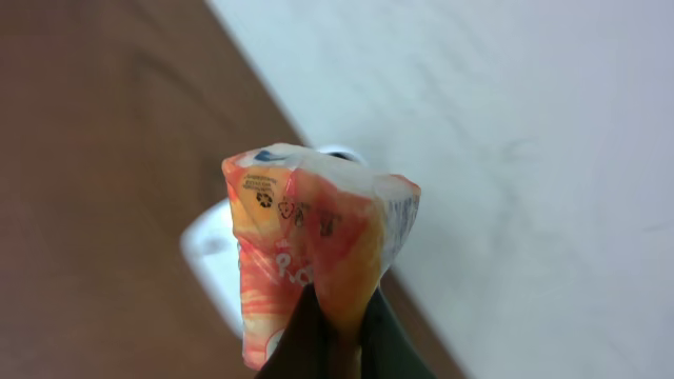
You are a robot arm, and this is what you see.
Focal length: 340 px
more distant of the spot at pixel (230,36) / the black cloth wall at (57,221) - Can't see any black cloth wall.
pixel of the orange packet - (316,241)
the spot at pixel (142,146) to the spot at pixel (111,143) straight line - 2.0 cm.
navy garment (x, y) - Not in view.
